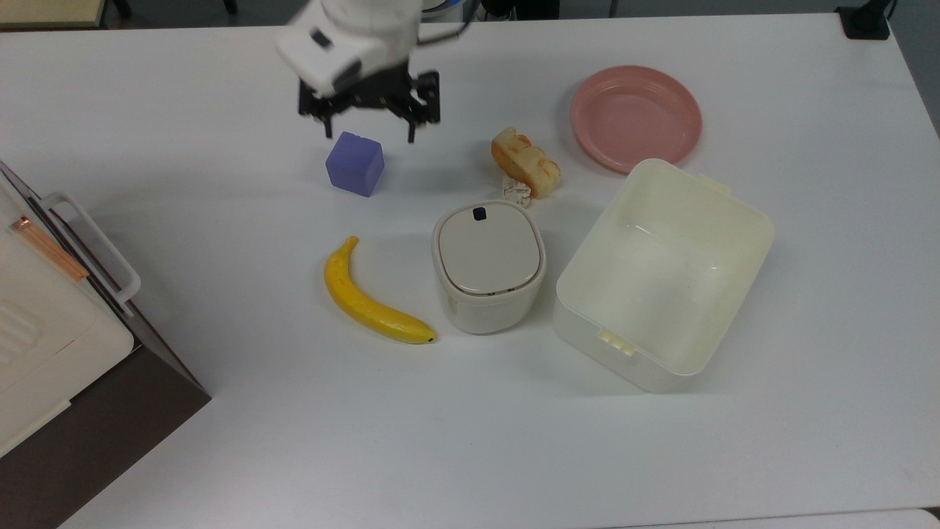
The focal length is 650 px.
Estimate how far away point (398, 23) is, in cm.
54.9
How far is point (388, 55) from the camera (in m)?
0.58
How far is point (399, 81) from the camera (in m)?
0.64
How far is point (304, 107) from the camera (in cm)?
69.0
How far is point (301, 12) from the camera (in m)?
0.56
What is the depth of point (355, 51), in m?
0.55
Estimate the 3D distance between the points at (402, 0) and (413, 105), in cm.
19.5
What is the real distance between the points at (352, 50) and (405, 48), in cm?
5.8
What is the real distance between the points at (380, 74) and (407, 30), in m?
0.06
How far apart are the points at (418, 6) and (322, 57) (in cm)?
9.2
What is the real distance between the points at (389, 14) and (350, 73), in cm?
6.2
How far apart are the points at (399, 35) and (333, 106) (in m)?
0.15
